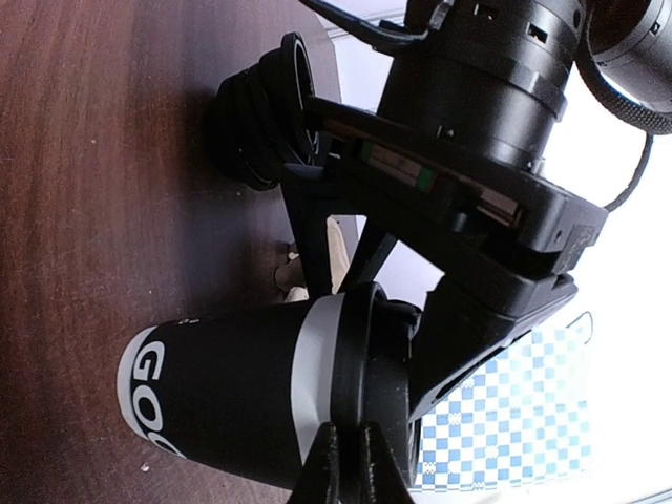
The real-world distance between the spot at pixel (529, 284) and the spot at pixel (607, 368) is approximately 777 mm.
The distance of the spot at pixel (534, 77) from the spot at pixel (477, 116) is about 20 mm.
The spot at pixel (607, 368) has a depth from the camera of 586 mm.
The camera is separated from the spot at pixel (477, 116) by 85 mm.
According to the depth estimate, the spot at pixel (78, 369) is 99 mm from the camera.
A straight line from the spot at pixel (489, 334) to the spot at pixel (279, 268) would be 210 mm long.
